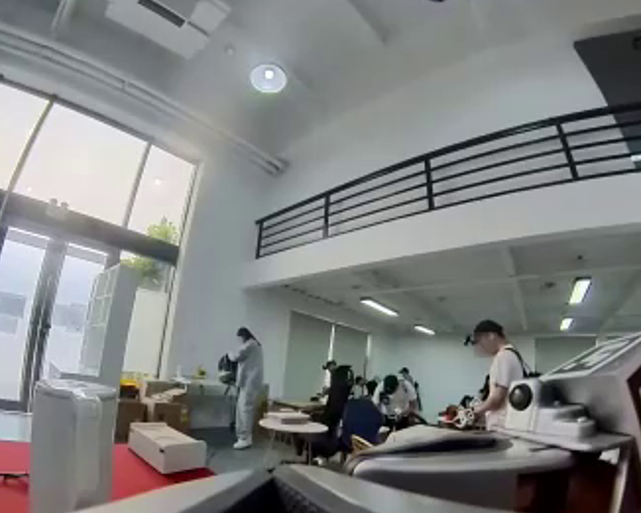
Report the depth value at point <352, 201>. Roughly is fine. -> Maybe 398 cm.
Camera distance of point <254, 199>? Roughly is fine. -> 503 cm, roughly.
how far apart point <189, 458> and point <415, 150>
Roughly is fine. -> Looks like 377 cm.
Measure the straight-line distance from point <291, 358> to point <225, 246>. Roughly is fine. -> That's roughly 237 cm.
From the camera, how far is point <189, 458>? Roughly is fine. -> Somewhere near 70 cm.
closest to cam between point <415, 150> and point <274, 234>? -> Looks like point <415, 150>.
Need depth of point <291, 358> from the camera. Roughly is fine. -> Its depth is about 516 cm.
